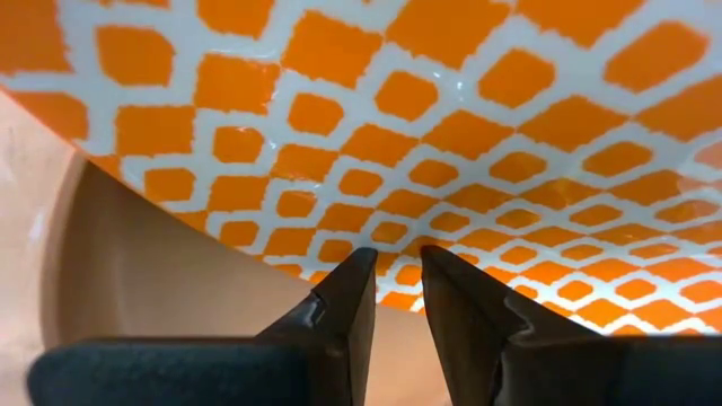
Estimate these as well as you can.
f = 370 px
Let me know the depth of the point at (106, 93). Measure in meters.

~0.069 meters

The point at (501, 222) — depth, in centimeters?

~10.4 centimeters

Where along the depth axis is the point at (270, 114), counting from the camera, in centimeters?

~7.8 centimeters

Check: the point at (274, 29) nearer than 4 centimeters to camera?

No

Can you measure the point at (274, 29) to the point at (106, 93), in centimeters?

~3.4 centimeters

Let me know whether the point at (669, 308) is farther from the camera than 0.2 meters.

No

